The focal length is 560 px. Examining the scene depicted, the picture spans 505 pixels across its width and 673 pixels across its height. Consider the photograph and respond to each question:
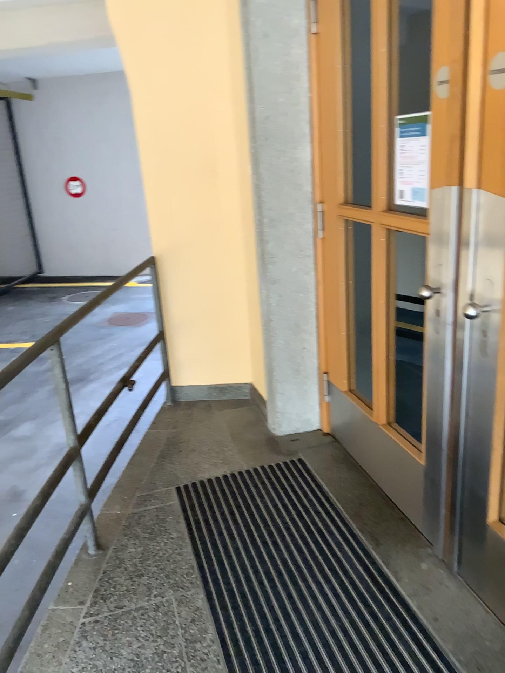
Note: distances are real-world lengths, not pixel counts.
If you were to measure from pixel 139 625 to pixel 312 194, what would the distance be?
6.25 ft

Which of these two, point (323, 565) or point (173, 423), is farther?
point (173, 423)

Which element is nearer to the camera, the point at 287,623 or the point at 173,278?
the point at 287,623

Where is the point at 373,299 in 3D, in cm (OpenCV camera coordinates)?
(48, -12, 220)

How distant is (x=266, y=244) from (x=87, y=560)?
5.27ft

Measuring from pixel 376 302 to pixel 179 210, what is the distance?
4.80 feet

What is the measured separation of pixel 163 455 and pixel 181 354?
742mm

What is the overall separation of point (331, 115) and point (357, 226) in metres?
0.48

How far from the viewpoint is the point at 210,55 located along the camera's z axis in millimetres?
2926

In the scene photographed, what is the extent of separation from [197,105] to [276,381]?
1.54m

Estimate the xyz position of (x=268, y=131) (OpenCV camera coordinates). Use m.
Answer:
(0.08, -0.89, 2.51)

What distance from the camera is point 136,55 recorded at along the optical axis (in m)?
2.96

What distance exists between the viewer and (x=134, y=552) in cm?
220

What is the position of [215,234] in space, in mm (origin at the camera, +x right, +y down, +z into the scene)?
(-206, -550, 3229)

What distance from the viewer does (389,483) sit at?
243 centimetres

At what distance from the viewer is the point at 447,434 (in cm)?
188

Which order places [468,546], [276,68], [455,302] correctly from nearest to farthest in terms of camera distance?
[455,302], [468,546], [276,68]

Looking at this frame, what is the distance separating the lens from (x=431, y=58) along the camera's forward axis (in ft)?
5.57

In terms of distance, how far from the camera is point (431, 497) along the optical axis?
82.5 inches

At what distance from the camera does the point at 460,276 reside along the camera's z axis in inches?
67.1

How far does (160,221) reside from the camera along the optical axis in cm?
319

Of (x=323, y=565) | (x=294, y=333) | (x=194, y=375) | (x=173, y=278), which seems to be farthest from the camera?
(x=194, y=375)

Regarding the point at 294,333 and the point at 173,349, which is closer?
the point at 294,333
